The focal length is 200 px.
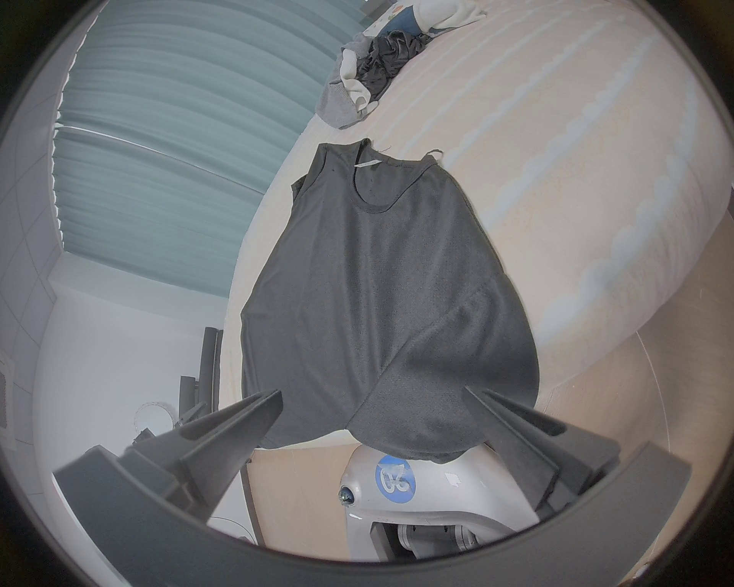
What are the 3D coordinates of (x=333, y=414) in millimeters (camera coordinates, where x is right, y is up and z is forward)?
(-34, -128, 189)

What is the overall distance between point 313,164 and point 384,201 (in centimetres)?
29.8

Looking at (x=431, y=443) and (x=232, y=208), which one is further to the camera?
(x=232, y=208)

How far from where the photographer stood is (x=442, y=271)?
5.32 inches

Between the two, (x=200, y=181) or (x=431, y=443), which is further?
(x=200, y=181)

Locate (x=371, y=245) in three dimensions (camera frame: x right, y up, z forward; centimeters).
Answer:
(0.5, 5.0, 20.6)

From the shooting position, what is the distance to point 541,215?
0.304ft

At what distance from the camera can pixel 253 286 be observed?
0.614 m

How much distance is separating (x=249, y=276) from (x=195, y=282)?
2.099m

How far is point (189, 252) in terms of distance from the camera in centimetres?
167.6

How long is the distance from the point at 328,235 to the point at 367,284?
0.133 m

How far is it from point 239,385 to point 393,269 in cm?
62.2

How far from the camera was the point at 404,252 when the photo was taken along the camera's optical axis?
16.9 cm

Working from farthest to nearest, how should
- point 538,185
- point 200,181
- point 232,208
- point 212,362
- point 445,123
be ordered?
point 212,362, point 232,208, point 200,181, point 445,123, point 538,185

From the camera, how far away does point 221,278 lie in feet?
6.963

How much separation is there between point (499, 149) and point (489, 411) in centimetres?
18.2

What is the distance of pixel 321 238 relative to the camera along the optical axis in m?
0.300

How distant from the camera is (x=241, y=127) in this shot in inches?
40.91

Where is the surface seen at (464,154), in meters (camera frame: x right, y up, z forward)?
(0.088, 0.125, 0.145)

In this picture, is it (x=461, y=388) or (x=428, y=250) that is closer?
(x=461, y=388)

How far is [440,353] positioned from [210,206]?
6.964ft

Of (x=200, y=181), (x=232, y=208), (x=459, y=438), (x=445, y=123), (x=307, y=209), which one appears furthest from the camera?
(x=232, y=208)

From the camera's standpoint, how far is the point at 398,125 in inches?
9.20
